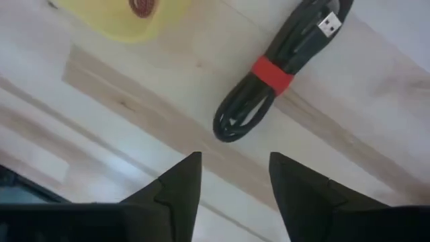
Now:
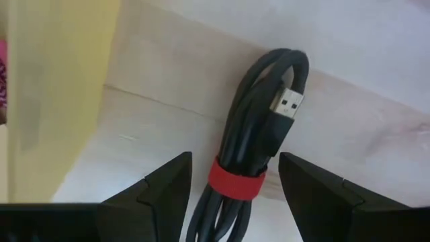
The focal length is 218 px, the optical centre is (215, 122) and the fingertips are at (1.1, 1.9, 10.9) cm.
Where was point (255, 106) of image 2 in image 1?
[306, 19]
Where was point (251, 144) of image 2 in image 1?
[292, 46]
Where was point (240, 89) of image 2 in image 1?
[295, 11]
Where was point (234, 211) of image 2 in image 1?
[262, 94]
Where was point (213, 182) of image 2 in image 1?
[255, 68]
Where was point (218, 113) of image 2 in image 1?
[271, 27]
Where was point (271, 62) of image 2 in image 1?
out of view
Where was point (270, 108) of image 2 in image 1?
[315, 23]
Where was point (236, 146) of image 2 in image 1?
[282, 44]
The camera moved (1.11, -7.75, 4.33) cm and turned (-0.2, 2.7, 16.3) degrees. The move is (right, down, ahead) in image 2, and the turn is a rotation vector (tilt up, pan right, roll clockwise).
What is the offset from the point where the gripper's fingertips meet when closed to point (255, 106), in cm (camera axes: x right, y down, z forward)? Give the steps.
Match in image 1: (306, 19)
Lens distortion: small
Corrected for the turn = (306, 19) rotated by (0.2, -2.7, -16.3) degrees = (262, 0)
Disparity in y = 0 - 106 = -106 px
Pixels from centre = 0 - 122 = -122 px
Depth = (focal length * move down - pixels from centre * move ahead) / disparity = (218 * (-7.75) - (-122) * 4.33) / (-106) = (-1689.5 - (-528.26)) / (-106) = -1161.24 / (-106) = 11.0 cm
Right of the camera = (x - centre x) * depth / focal length = (255 - 215) * 11.0 / 218 = 2.0 cm
Down from the camera = (y - centre y) * depth / focal length = (106 - 122) * 11.0 / 218 = -0.8 cm
From the fingertips = (right, down, depth) - fingertips = (2.0, -0.8, 11.0) - (1.1, 1.9, 10.9) = (0.9, -2.7, 0.1) cm
Would the fingertips close on that exact spot? no
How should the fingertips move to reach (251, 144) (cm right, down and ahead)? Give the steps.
Match in image 1: (292, 46)
Lens distortion: small
Corrected for the turn = (292, 46) rotated by (0.2, -2.7, -16.3) degrees = (257, 29)
Disparity in y = 29 - 144 = -115 px
Pixels from centre = 29 - 122 = -93 px
Depth = (focal length * move down - pixels from centre * move ahead) / disparity = (218 * (-7.75) - (-93) * 4.33) / (-115) = (-1689.5 - (-402.69)) / (-115) = -1286.81 / (-115) = 11.2 cm
Right of the camera = (x - centre x) * depth / focal length = (251 - 215) * 11.2 / 218 = 1.8 cm
Down from the camera = (y - centre y) * depth / focal length = (144 - 122) * 11.2 / 218 = 1.1 cm
From the fingertips = (right, down, depth) - fingertips = (1.8, 1.1, 11.2) - (1.1, 1.9, 10.9) = (0.7, -0.8, 0.3) cm
Would the fingertips close on that exact spot? maybe
